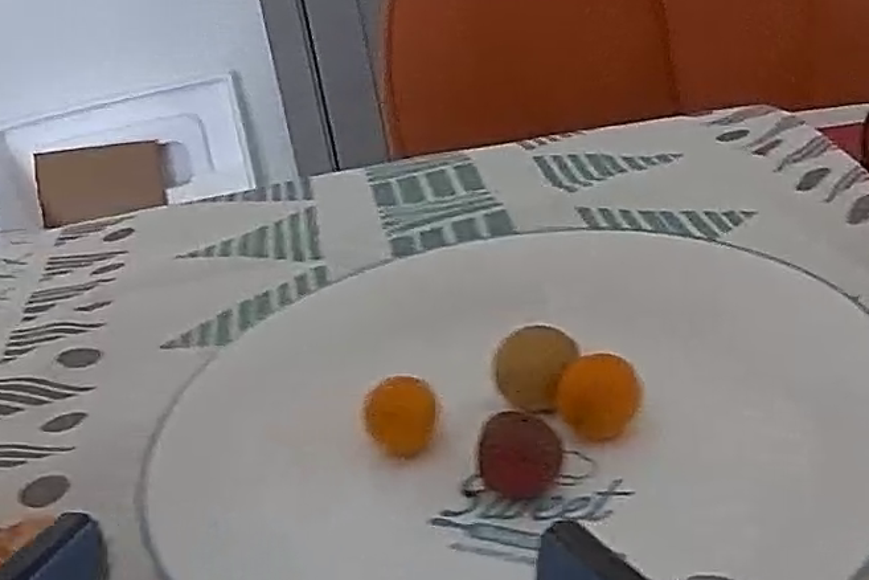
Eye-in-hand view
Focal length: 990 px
Query: Is the dark red fruit at (516, 454) too wide relative to a 4.7 centimetres gripper opening? True or false?
Result: False
Query: If the white plate at (751, 339) had to go to where the dark red fruit at (516, 454) is, what would the move be in the camera's left/right, up/down and forward/back directions?
Result: Left 7.6 centimetres / down 2.9 centimetres / back 1.6 centimetres
Query: In the image, does the yellow-green fruit at (533, 362) appear up or down from the dark red fruit at (516, 454)?
Result: Up
